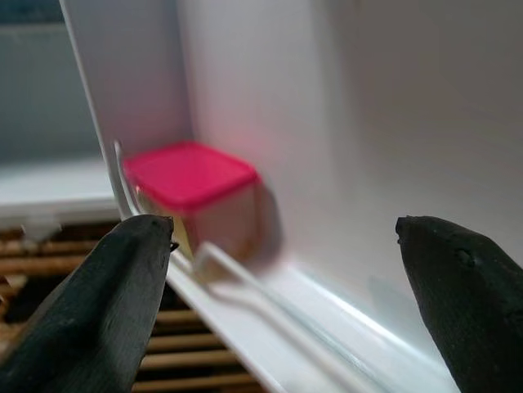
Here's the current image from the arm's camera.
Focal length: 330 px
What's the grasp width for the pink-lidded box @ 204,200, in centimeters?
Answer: 8.4 cm.
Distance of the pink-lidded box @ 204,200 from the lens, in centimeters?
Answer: 19.5 cm.
